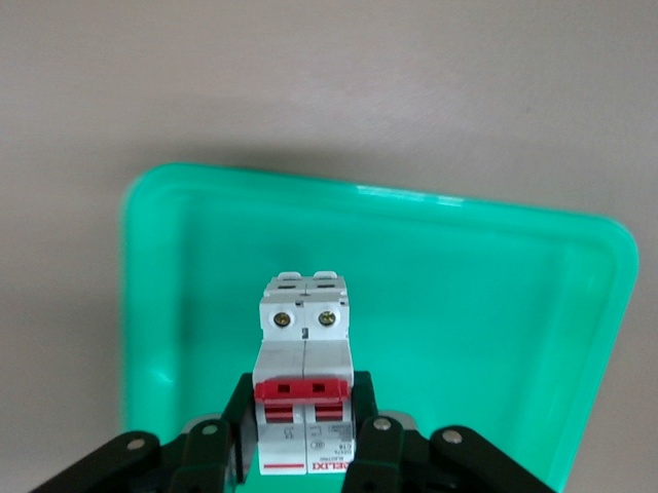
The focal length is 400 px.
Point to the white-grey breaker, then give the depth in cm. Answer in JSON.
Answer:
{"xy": [305, 329], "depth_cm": 15.6}

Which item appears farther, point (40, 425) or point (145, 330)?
point (40, 425)

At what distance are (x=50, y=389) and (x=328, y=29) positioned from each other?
335 millimetres

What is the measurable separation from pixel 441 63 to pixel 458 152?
0.057 m

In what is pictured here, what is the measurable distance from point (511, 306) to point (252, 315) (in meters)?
0.192

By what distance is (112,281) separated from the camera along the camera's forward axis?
286 mm

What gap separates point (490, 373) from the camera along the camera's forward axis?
30.8cm

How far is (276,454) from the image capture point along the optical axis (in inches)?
5.53

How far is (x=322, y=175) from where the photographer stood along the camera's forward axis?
0.268 m

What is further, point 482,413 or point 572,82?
point 482,413

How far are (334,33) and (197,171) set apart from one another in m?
0.121

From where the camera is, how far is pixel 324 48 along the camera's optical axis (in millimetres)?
248

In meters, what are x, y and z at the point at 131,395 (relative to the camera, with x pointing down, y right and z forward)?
(0.108, -0.146, 0.288)

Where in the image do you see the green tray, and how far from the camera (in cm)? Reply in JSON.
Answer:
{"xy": [463, 308], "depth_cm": 29.3}

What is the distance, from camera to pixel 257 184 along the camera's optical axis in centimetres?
24.8

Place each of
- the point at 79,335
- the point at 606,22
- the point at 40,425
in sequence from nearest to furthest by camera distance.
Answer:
the point at 606,22, the point at 79,335, the point at 40,425

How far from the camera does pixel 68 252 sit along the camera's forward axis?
28.0 cm

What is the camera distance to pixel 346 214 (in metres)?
0.274

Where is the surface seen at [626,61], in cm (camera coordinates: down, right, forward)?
(-12.0, 18.9, 25.2)
